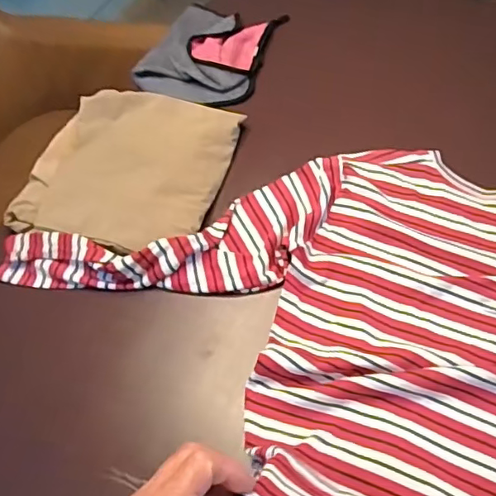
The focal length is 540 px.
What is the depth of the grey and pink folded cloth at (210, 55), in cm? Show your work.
Endpoints: (132, 78), (288, 16)
True span ≈ 26.5 cm
Span in pixels = √((288 - 132)² + (78 - 16)²) = 168 px
Depth = focal length × true span / span in pixels = 540 × 26.5 / 168 = 85.2 cm
